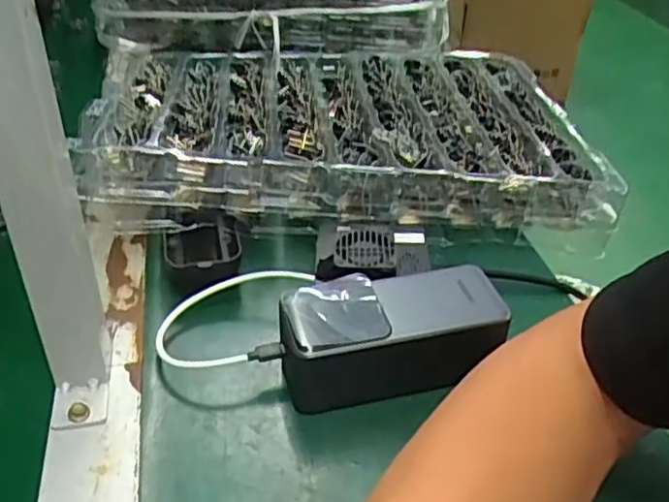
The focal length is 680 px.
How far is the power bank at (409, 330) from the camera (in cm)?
41.1
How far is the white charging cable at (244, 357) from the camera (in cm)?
43.6
